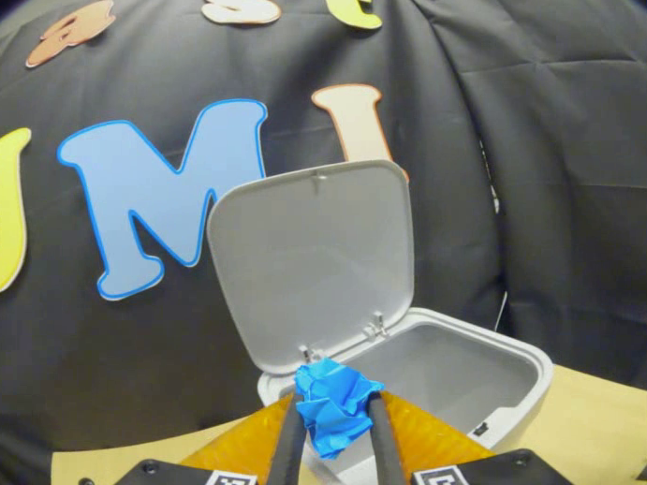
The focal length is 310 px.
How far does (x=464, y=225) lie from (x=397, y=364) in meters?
0.536

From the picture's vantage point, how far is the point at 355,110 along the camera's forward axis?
0.604 m

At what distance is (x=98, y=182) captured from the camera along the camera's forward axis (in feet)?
1.214

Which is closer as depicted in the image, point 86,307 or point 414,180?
point 86,307

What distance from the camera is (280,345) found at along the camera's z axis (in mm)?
277

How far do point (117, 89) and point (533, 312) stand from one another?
3.671 ft

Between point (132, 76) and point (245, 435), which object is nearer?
point (245, 435)

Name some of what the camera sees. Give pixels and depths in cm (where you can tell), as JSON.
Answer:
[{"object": "bin", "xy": [481, 384]}, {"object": "crumpled paper", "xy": [333, 404], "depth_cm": 11.2}]

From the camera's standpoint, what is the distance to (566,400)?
0.347 m

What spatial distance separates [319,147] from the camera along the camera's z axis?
1.888 feet

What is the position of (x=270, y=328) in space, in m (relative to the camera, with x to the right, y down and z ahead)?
(-0.051, 0.091, 0.269)

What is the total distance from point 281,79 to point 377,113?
24.0cm

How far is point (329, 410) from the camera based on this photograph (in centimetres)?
11.1

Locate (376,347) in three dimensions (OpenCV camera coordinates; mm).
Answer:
(62, 139, 326)

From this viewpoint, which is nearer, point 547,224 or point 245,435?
point 245,435

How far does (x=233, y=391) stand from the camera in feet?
1.613

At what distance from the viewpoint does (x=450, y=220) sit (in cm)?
71.2

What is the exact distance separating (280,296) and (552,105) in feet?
2.588
